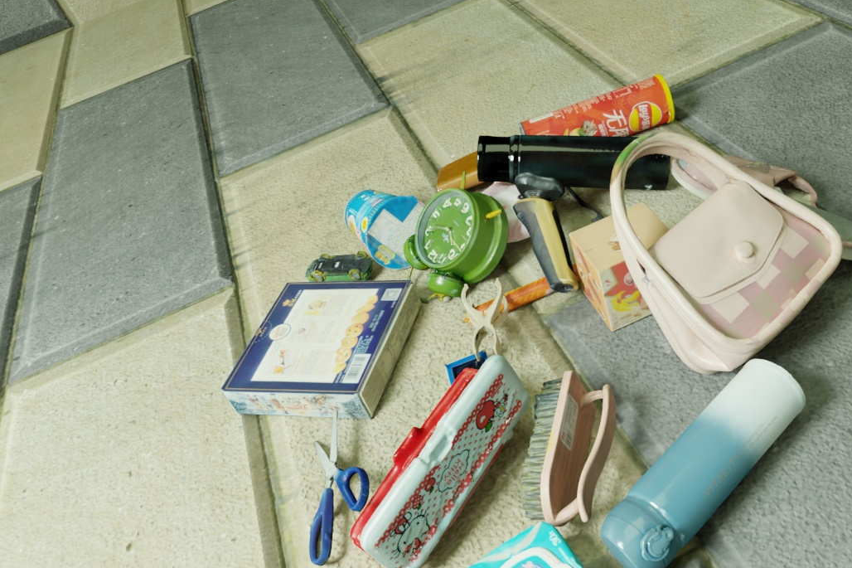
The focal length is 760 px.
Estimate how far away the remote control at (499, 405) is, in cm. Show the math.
Edge pixels: (460, 359), (487, 431)
Physical size across the view ≈ 8.0 cm
Apparent size = √((487 − 460)² + (431 − 359)²) = 77 px
Depth = focal length × physical size / apparent size = 760 × 8.0 / 77 = 79.0 cm
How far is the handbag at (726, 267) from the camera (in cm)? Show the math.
Edge pixels: (619, 154), (787, 325)
Physical size across the view ≈ 23.8 cm
Apparent size = √((787 − 619)² + (325 − 154)²) = 240 px
Depth = focal length × physical size / apparent size = 760 × 23.8 / 240 = 75.4 cm
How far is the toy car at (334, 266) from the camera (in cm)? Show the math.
Edge pixels: (307, 267), (372, 266)
Physical size across the view ≈ 8.5 cm
Apparent size = √((372 − 307)² + (267 − 266)²) = 65 px
Depth = focal length × physical size / apparent size = 760 × 8.5 / 65 = 99.4 cm
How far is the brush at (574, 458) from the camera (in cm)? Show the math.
Edge pixels: (574, 372), (548, 523)
Physical size across the view ≈ 14.0 cm
Apparent size = √((574 − 548)² + (523 − 372)²) = 153 px
Depth = focal length × physical size / apparent size = 760 × 14.0 / 153 = 69.5 cm
